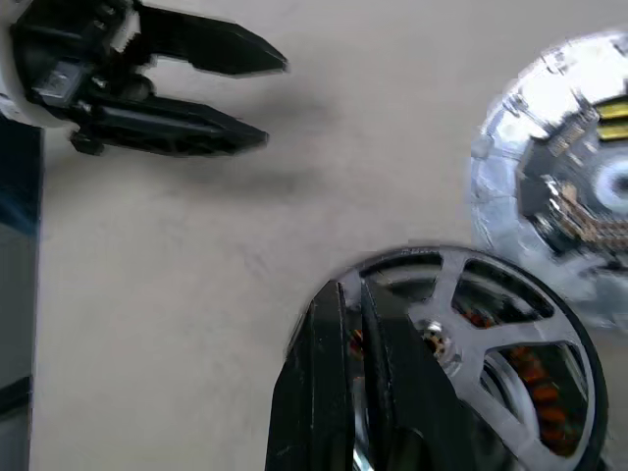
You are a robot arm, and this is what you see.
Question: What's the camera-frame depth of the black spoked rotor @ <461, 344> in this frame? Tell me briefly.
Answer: Somewhere near 3.8 in.

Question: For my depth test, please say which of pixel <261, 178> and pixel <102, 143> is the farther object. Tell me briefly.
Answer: Pixel <261, 178> is the farther one.

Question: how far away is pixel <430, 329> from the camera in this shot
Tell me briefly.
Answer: The depth is 3.9 in.

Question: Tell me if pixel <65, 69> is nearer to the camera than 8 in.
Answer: yes

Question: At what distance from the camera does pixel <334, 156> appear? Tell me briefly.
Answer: Roughly 8.7 in from the viewpoint.

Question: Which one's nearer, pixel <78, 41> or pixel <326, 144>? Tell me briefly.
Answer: The closer one is pixel <78, 41>.

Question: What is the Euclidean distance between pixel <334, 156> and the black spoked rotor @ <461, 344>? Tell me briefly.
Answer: About 5.8 in apart.

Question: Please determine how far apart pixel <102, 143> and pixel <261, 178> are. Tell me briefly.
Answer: About 3.3 in, straight-line.

